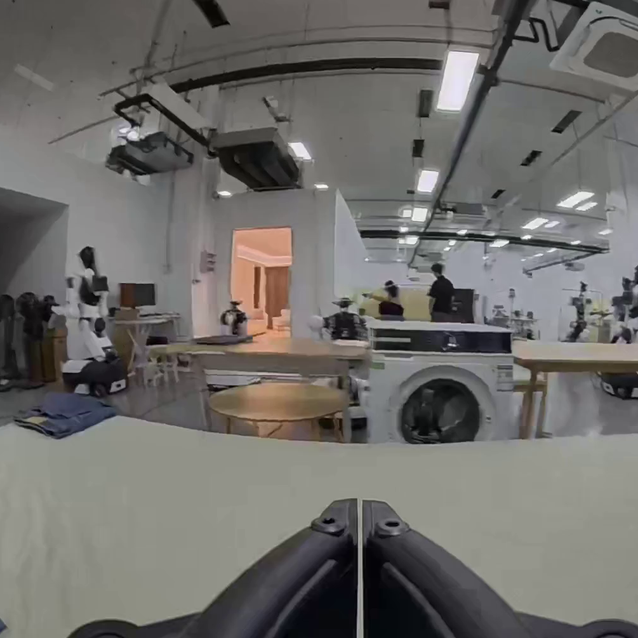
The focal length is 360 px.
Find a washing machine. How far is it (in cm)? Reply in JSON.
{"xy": [437, 380], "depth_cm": 142.0}
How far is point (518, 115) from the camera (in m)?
6.149
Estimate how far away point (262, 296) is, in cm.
677.7
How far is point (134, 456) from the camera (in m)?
0.709
